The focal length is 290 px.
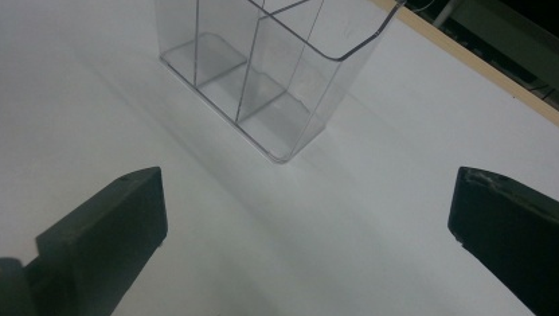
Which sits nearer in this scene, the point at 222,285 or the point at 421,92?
the point at 222,285

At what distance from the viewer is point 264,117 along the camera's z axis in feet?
0.58

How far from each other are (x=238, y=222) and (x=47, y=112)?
0.13 meters

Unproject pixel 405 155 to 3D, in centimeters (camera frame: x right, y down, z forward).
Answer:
(9.8, -0.2, 22.7)

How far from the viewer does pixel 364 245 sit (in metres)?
0.18

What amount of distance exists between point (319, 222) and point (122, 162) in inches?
4.70

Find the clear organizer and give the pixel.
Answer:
(264,78)

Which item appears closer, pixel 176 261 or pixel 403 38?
pixel 176 261

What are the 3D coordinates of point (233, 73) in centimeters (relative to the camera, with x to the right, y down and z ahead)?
(-2.7, -4.8, 16.7)

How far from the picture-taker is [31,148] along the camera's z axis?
0.16 m

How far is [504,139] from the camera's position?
0.893ft

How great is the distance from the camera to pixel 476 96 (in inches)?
11.84

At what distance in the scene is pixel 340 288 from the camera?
0.519 feet

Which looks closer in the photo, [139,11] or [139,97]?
[139,97]

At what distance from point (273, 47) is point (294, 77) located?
1.7cm

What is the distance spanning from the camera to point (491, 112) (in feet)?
0.96

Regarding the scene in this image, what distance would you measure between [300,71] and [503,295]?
0.19 meters

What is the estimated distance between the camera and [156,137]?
0.18m
